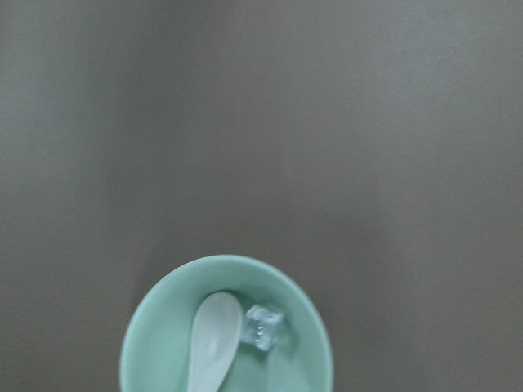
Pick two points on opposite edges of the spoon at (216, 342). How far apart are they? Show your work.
Physical size ~ 3.5 cm
Edge pixels: (191, 340), (237, 344)
Size in the image = sqrt((237 - 191)**2 + (344 - 340)**2) = 46 px
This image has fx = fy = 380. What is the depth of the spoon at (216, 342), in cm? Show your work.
Distance = focal length * physical size / size in the image = 380 * 3.5 / 46 = 28.9 cm
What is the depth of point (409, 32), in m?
0.31
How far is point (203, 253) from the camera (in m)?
0.30
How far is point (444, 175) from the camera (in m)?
0.28
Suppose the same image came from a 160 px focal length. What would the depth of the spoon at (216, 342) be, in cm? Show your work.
Distance = focal length * physical size / size in the image = 160 * 3.5 / 46 = 12.2 cm
